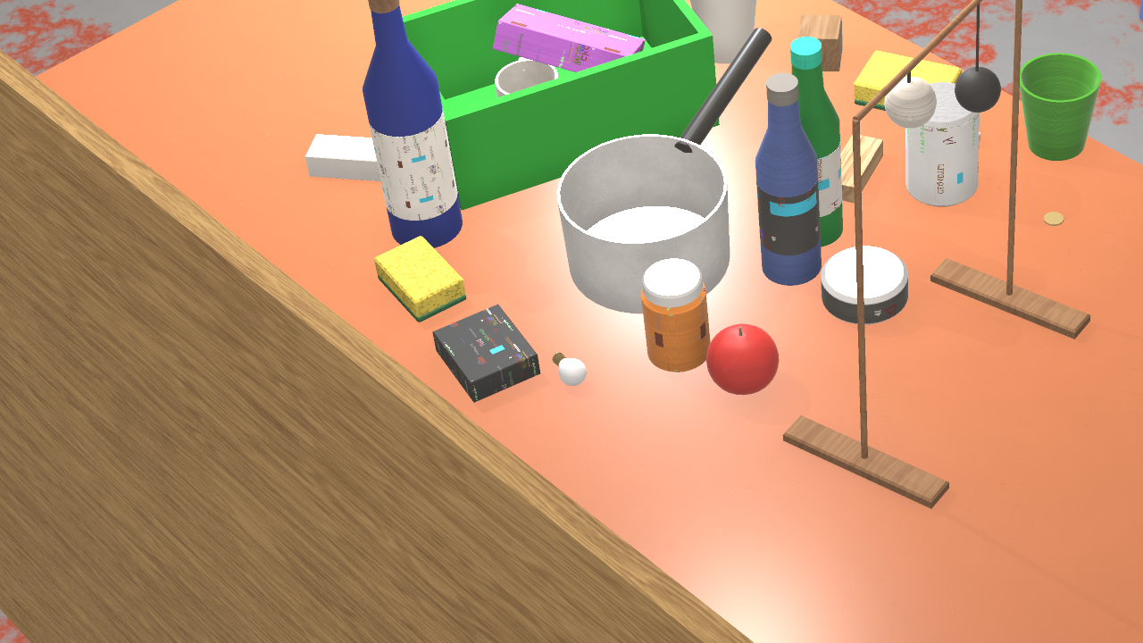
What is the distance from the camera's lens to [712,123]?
2.367 metres

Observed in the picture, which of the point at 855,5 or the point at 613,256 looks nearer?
the point at 613,256

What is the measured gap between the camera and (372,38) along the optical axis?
8.858ft

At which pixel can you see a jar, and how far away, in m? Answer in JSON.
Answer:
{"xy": [675, 315], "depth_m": 2.178}

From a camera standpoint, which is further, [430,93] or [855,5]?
[855,5]

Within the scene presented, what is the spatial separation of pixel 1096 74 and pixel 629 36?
0.499 meters

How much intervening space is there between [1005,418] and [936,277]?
0.196 meters

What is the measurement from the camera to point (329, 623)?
6.111 ft

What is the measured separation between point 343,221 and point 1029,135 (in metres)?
0.727

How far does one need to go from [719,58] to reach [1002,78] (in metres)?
1.081

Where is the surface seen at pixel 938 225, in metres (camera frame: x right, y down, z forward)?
(0.374, -0.098, 2.355)

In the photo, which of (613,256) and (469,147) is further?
(469,147)

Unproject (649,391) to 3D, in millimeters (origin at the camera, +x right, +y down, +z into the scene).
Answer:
(75, 67, 2221)

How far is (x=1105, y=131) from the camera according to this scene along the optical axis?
342.6cm

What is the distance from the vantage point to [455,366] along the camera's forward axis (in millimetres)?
2243

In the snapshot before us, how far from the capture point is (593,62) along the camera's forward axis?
8.080ft

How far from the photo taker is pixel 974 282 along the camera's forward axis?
226.9 cm

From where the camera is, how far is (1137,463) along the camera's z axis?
208.8 cm
